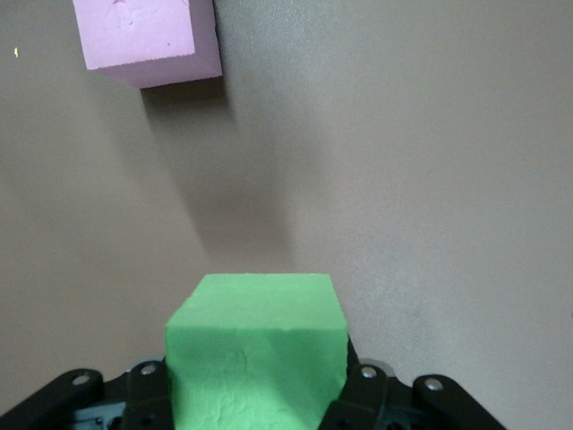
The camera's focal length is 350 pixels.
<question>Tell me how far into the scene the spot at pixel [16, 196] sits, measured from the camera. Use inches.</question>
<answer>Looks like 10.3in.</answer>
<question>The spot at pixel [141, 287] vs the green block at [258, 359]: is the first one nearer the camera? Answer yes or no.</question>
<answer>No</answer>
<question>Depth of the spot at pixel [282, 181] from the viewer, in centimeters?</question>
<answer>Roughly 24.6cm.</answer>
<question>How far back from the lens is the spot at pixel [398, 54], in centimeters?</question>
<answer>About 22.5cm from the camera.</answer>
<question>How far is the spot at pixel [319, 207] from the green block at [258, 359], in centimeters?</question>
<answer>They're about 15.3cm apart.</answer>
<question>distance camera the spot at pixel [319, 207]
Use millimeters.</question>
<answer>Close to 248mm.</answer>
